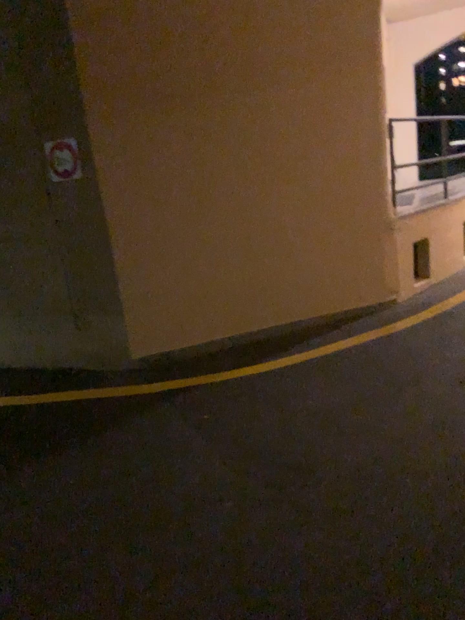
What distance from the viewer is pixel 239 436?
3004 millimetres

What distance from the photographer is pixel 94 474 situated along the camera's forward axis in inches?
110

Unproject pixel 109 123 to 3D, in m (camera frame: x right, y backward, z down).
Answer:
(-0.92, -3.86, -1.36)

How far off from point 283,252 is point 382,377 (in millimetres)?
1664

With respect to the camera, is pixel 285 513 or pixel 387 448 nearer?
pixel 285 513

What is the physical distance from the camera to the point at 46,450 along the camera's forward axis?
10.3ft

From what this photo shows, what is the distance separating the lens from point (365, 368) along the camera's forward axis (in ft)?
12.0

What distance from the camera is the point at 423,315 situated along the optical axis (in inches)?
180

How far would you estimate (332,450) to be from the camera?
2.71 meters

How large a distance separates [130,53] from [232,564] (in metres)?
3.50

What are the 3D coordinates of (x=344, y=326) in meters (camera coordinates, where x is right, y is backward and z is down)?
(1.02, -4.63, 0.21)

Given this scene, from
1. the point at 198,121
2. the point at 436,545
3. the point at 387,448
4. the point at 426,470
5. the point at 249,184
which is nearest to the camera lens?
the point at 436,545

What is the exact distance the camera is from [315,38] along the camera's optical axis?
4441 millimetres

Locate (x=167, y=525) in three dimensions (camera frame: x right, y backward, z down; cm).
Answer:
(-29, -231, 100)

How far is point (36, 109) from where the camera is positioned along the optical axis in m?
3.83

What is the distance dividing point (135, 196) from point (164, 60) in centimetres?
106

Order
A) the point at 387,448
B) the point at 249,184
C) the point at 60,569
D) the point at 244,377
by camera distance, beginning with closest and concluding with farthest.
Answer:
the point at 60,569
the point at 387,448
the point at 244,377
the point at 249,184

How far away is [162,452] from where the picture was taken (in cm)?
293

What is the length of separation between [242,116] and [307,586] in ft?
11.7

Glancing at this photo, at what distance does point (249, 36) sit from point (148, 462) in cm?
341

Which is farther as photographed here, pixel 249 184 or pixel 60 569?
pixel 249 184

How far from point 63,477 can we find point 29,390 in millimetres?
1498

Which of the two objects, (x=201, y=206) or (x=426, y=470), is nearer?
(x=426, y=470)
